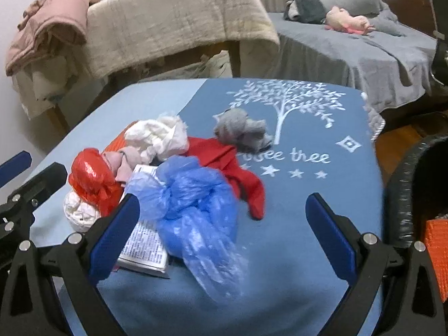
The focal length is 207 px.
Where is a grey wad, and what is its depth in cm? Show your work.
Pixel: (241, 129)
Edge pixels: (234, 146), (249, 117)
Span in the image = √((249 - 234)² + (146 - 117)²) = 33 px
Real span ≈ 3.8 cm
Depth = focal length · real span / span in the image = 207 · 3.8 / 33 = 23.8 cm
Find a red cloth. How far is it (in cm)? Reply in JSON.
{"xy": [236, 174], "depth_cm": 19.5}
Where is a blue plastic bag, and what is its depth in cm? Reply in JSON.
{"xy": [196, 205], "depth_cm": 14.0}
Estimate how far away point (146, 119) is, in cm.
35.9
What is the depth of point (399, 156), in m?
0.753
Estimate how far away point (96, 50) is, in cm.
57.8
